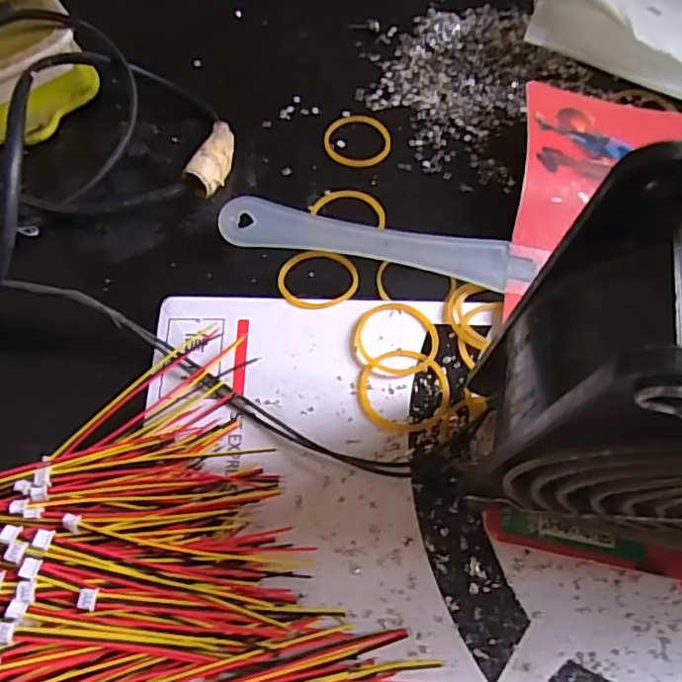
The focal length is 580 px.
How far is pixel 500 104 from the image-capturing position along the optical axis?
0.893 feet

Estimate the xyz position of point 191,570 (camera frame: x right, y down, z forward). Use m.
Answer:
(-0.042, 0.065, 0.165)

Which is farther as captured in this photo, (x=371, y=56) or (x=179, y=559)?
(x=371, y=56)

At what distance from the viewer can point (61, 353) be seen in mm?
273

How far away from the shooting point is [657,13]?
272 mm

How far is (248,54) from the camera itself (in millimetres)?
286

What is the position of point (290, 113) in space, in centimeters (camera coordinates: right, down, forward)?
(-2.4, -10.5, 26.8)

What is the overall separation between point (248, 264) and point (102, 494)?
0.10 meters

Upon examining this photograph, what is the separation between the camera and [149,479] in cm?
18.2

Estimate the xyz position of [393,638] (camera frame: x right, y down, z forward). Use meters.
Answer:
(0.015, 0.085, 0.166)

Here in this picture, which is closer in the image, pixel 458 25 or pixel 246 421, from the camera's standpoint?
pixel 246 421

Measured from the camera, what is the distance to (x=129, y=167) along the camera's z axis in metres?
0.25

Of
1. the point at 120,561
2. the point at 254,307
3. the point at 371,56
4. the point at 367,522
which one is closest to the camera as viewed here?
the point at 120,561

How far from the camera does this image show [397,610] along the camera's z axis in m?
0.17

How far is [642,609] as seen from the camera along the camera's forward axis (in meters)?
0.17

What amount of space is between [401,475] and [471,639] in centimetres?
5.1

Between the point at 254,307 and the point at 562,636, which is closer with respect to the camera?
the point at 562,636

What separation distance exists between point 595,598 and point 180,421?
14.1cm

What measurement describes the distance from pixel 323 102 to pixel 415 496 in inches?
7.30

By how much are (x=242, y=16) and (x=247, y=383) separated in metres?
0.21

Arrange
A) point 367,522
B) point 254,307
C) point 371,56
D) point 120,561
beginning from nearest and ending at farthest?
point 120,561, point 367,522, point 254,307, point 371,56

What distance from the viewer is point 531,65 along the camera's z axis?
0.28 meters

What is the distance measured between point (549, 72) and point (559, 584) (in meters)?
0.23
